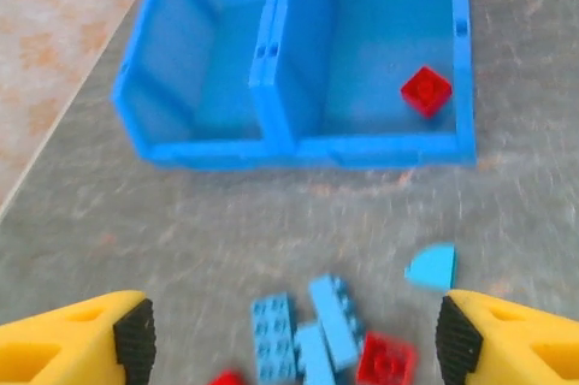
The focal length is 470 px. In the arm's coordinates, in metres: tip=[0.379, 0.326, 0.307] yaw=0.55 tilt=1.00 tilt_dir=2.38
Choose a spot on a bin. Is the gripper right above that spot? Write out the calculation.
Bin: pixel (289, 144)
Going straight down, the gripper lands at: (445, 368)
Gap right in the image ≈ -0.094 m
Gap up in the image ≈ 0.166 m
Image right, in the arm's axes = (cos(yaw), sin(yaw)) = (cos(0.55), sin(0.55)) = (0.853, 0.523)
Image up, in the arm's axes = (-sin(yaw), cos(yaw)) = (-0.523, 0.853)
Move = gap right * image right + gap up * image up = -0.094 * (0.853, 0.523) + 0.166 * (-0.523, 0.853) = (-0.167, 0.092) m
New position = tip + move = (0.379, 0.326) + (-0.167, 0.092) = (0.212, 0.418) m
Length of the move = sqrt((-0.167)^2 + 0.092^2) = 0.191 m
Lined up (within 0.02 m)? 0.191 >= 0.02, so no
